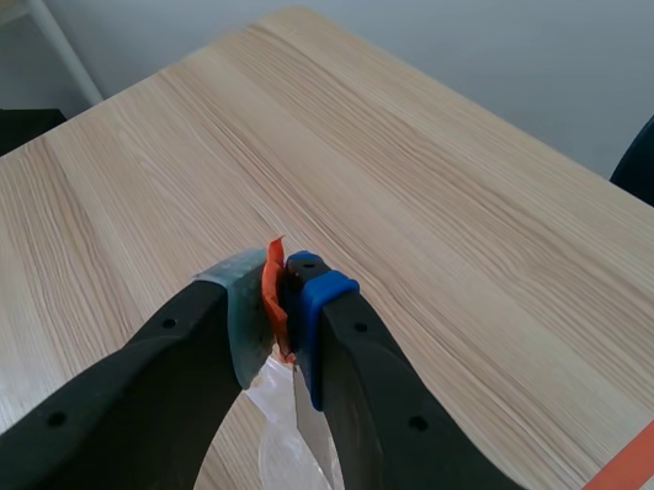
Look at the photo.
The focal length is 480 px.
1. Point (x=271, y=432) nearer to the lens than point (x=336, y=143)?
yes
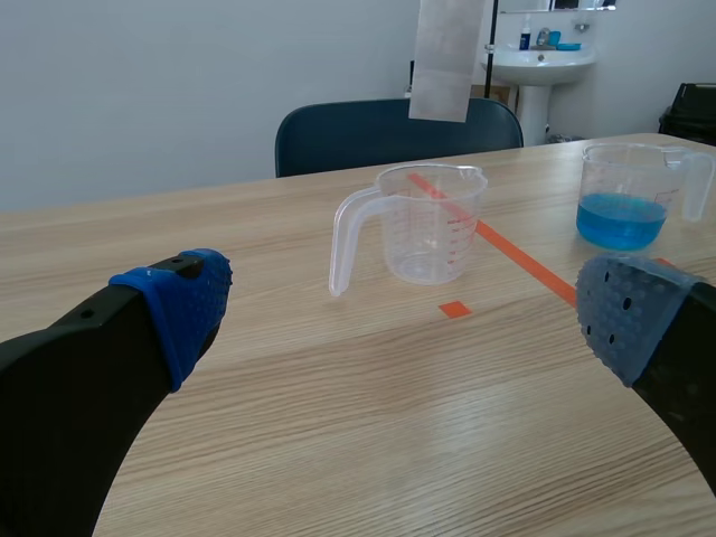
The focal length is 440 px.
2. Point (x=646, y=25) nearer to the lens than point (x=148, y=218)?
no
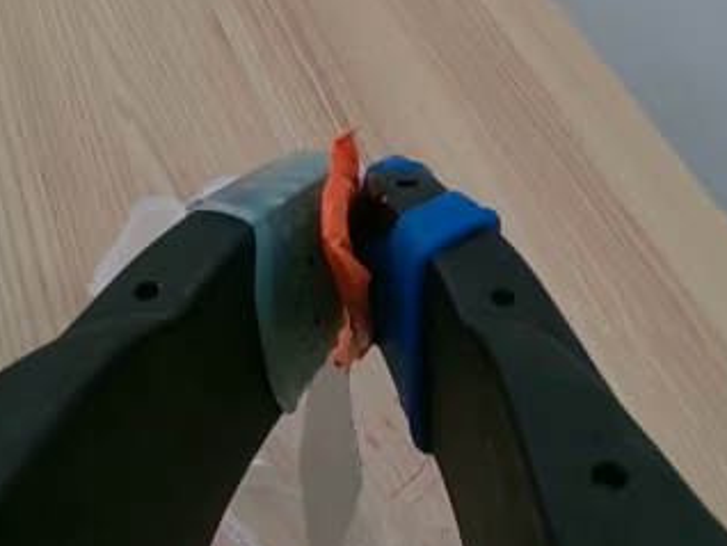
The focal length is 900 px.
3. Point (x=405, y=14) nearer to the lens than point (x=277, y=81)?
no
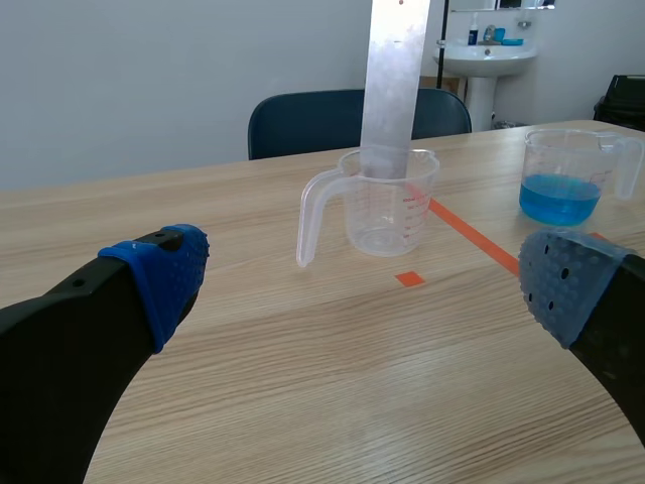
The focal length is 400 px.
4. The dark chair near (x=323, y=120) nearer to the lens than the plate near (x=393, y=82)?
no
